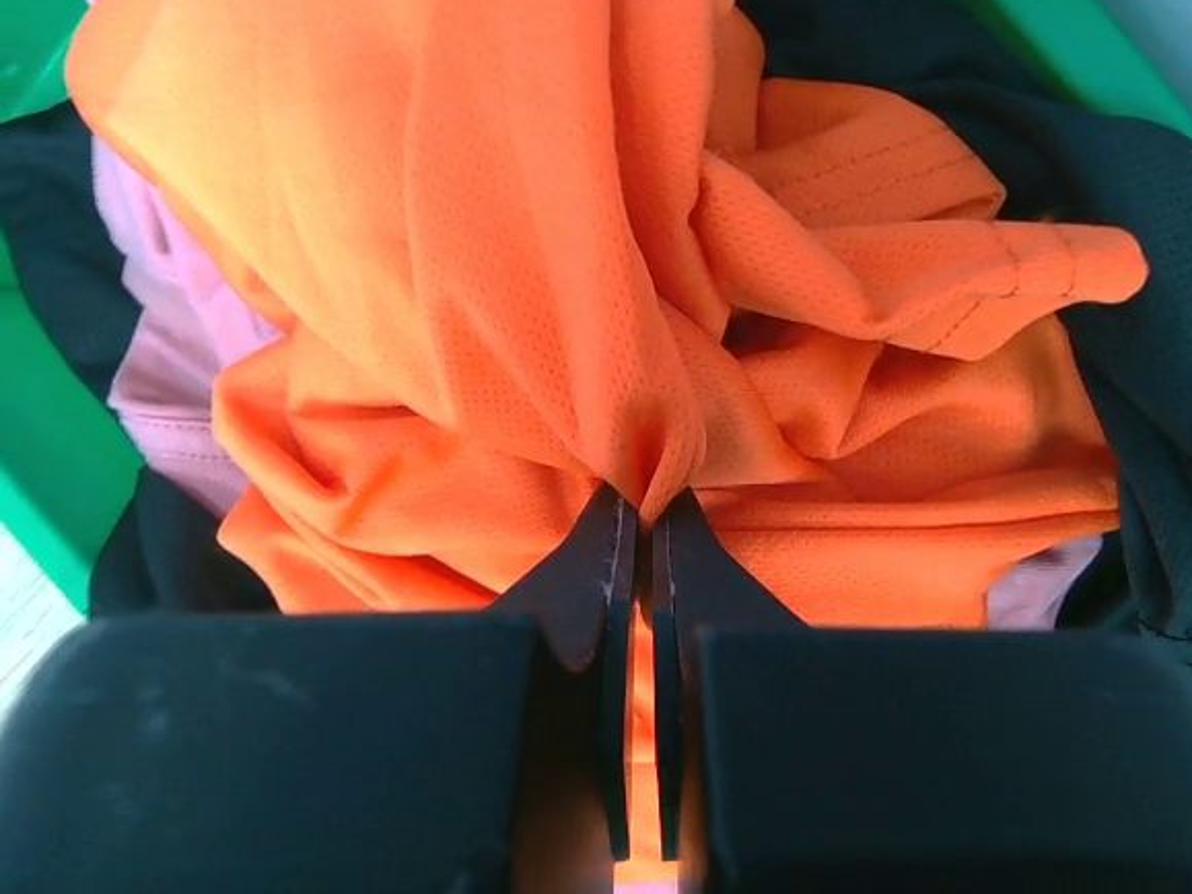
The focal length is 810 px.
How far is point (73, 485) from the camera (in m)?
0.193
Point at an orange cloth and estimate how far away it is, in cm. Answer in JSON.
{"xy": [556, 254], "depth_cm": 11.0}
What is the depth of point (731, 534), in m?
0.148
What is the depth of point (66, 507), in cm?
18.9
